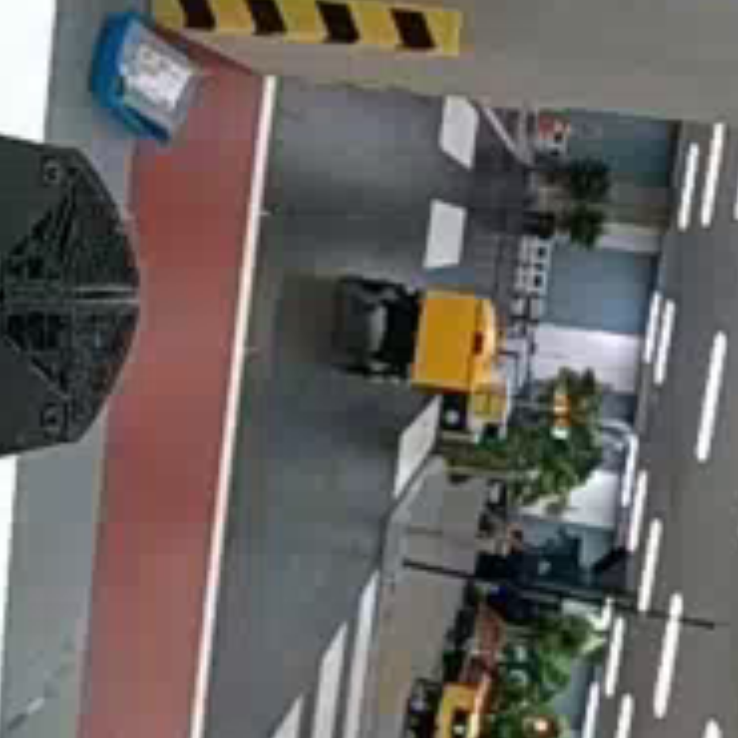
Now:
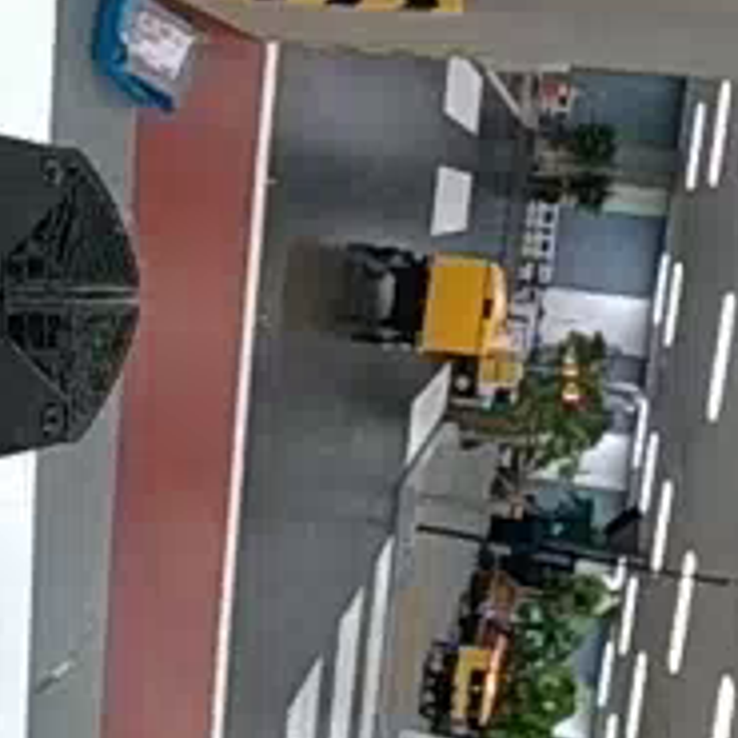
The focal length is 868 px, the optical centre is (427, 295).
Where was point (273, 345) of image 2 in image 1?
[262, 376]
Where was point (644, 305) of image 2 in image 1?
[635, 342]
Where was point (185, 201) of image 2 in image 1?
[178, 232]
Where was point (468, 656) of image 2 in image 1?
[452, 695]
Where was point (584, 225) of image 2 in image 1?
[576, 261]
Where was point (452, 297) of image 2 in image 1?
[443, 331]
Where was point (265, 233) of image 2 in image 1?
[257, 264]
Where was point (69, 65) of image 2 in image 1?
[66, 97]
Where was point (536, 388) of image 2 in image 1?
[525, 424]
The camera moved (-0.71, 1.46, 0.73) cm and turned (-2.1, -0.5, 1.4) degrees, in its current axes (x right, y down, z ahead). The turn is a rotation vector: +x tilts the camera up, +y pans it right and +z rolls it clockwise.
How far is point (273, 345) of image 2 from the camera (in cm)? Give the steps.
In image 1: (262, 376)
Lens distortion: small
With the camera's turn undone = (262, 376) rotated by (2.1, 0.5, -1.4) degrees = (272, 348)
Shift in y = 348 − 345 = 3 px, too small to triangulate
Depth ≈ 348.0 cm
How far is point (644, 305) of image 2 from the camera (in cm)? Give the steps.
In image 1: (635, 342)
Lens distortion: small
With the camera's turn undone = (635, 342) rotated by (2.1, 0.5, -1.4) degrees = (643, 305)
Shift in x = 643 − 644 = -1 px, too small to triangulate
Depth ≈ 1523.7 cm
